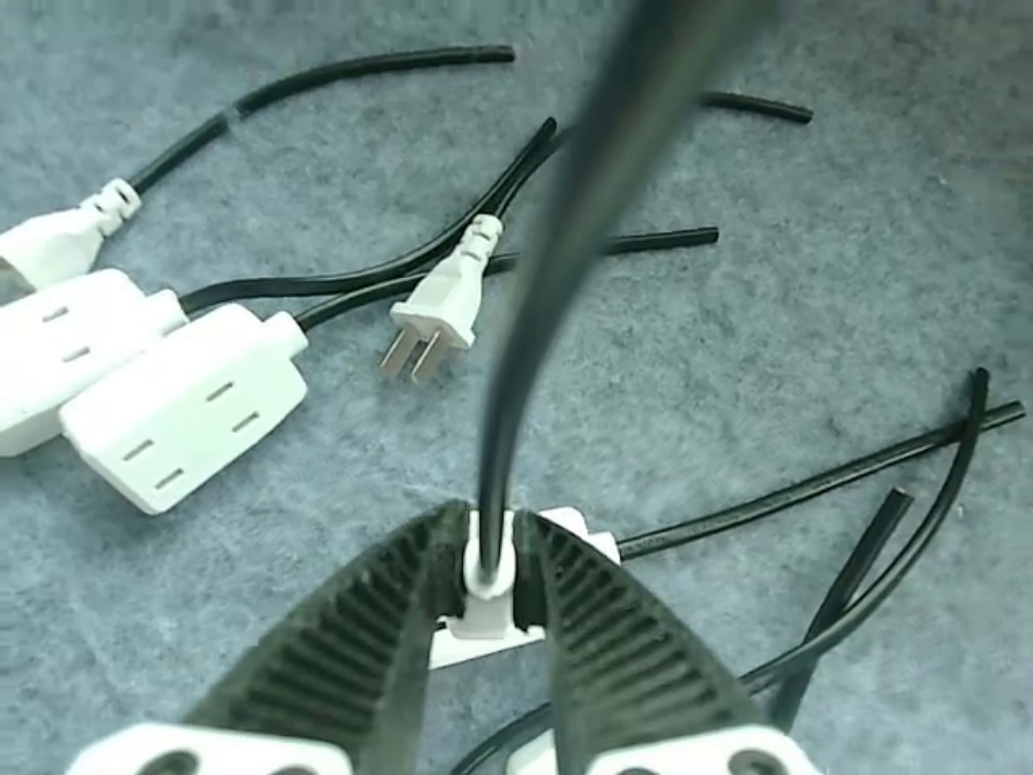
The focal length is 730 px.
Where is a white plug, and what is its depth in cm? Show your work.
Pixel: (170, 418)
Endpoints: (156, 343), (233, 458)
Size in the image = sqrt((233 - 156)^2 + (458 - 343)^2) = 138 px
Real size: about 3.3 cm
Depth = focal length * real size / size in the image = 730 * 3.3 / 138 = 17.5 cm
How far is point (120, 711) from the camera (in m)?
0.17
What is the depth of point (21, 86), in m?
0.22
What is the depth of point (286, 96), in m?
0.23
